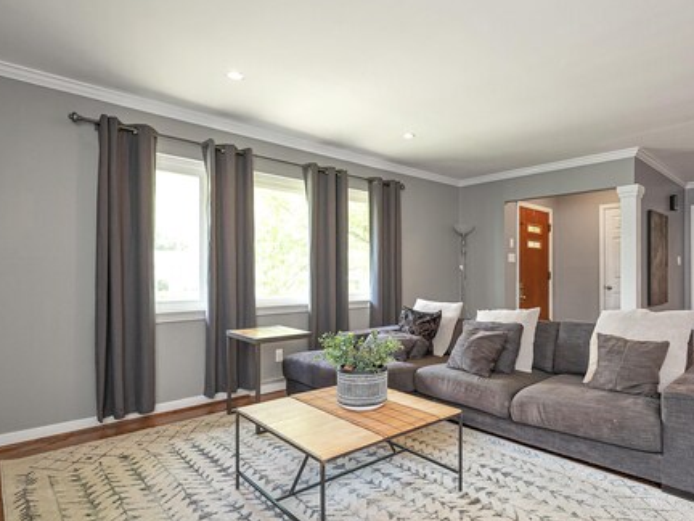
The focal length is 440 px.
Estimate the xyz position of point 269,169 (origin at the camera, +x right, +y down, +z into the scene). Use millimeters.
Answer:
(-733, -903, 4516)

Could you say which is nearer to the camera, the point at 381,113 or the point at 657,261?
the point at 381,113

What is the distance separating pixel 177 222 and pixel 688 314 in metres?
4.03

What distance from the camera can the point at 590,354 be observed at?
114 inches

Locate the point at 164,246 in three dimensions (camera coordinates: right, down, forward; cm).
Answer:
(-151, -12, 403)

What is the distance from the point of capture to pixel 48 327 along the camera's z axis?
11.3 feet

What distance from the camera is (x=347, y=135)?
448 centimetres

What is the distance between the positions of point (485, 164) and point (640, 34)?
3.11 meters

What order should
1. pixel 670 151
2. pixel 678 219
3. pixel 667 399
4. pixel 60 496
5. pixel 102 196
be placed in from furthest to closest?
pixel 678 219 → pixel 670 151 → pixel 102 196 → pixel 60 496 → pixel 667 399

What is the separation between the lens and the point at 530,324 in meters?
3.31

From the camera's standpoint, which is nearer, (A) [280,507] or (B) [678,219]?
(A) [280,507]

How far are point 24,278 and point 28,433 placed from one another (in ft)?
3.47

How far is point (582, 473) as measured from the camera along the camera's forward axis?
7.70 feet

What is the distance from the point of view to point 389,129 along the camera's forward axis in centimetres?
420

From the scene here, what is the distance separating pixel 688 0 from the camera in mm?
1945

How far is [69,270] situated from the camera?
139 inches

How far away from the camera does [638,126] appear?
3.68 metres

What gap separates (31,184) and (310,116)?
2.07 m

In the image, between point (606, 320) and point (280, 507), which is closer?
point (280, 507)

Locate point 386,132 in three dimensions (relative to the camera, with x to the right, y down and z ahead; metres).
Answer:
(0.41, -1.26, 4.31)

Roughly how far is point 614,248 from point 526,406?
177 inches

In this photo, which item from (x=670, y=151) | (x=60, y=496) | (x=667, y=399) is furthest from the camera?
(x=670, y=151)

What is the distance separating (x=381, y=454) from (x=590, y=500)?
1.25 meters
